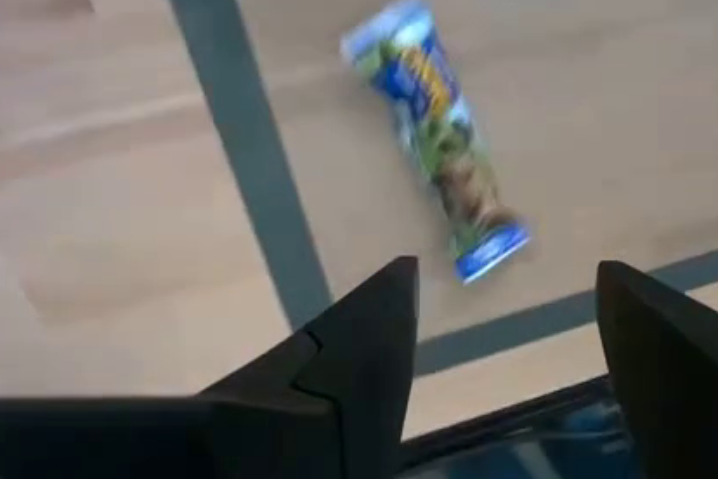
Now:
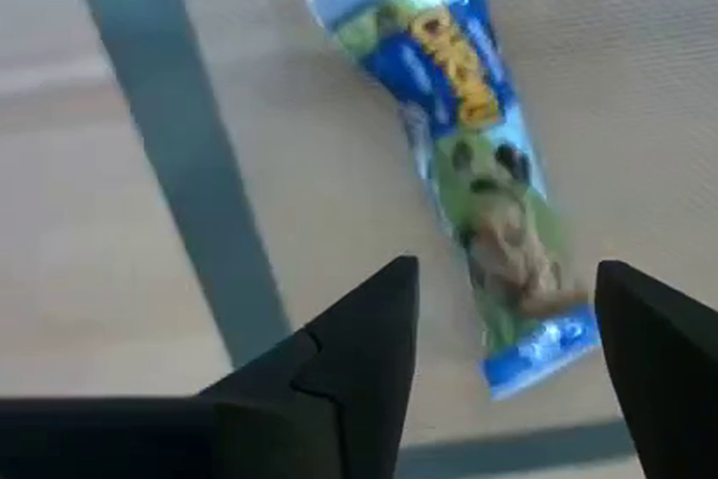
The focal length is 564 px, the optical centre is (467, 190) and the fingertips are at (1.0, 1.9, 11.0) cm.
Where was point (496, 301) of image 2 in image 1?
[459, 217]
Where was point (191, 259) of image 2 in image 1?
[252, 222]
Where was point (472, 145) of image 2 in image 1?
[439, 121]
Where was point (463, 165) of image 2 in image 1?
[434, 135]
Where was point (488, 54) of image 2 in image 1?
[444, 66]
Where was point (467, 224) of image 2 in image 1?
[438, 172]
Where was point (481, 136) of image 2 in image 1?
[443, 115]
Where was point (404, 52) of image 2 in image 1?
[398, 70]
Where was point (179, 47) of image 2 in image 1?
[249, 80]
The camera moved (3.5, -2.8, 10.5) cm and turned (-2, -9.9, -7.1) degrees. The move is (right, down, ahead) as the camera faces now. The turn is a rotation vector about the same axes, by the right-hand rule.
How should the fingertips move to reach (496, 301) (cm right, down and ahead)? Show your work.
Same point in image 1: (459, 217)
Lens distortion: small
Without the rotation = (459, 217) rotated by (2, 9.9, 7.1) degrees = (555, 202)
Parallax in y = 202 - 301 = -99 px
Pixels from centre = 202 - 190 = 12 px
Depth = (focal length · move down - pixels from centre · move ahead) / parallax = (564 · (-2.8) - 12 · 10.5) / (-99) = (-1579.2 - 126) / (-99) = -1705.2 / (-99) = 17.2 cm
Right of the camera = (x - centre x) · depth / focal length = (496 - 467) · 17.2 / 564 = 0.9 cm
Down from the camera = (y - centre y) · depth / focal length = (301 - 190) · 17.2 / 564 = 3.4 cm
Offset = (right, down, depth) - fingertips = (0.9, 3.4, 17.2) - (1.0, 1.9, 11.0) = (-0.1, 1.5, 6.2) cm
If I closed now, would that point be between the fingertips? no
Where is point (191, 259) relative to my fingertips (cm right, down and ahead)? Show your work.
Same point in image 1: (252, 222)
Lens distortion: small
Without the rotation = (252, 222) rotated by (2, 9.9, 7.1) degrees = (357, 182)
Parallax in x = 357 - 191 = 166 px
Pixels from centre = 357 - 467 = -110 px
Depth = (focal length · move right - pixels from centre · move ahead) / parallax = (564 · 3.5 - (-110) · 10.5) / 166 = (1974 - (-1155)) / 166 = 3129 / 166 = 18.8 cm
Right of the camera = (x - centre x) · depth / focal length = (191 - 467) · 18.8 / 564 = -9.2 cm
Down from the camera = (y - centre y) · depth / focal length = (259 - 190) · 18.8 / 564 = 2.3 cm
Offset = (right, down, depth) - fingertips = (-9.2, 2.3, 18.8) - (1.0, 1.9, 11.0) = (-10.2, 0.4, 7.8) cm
If I closed now, would that point be between the fingertips? no
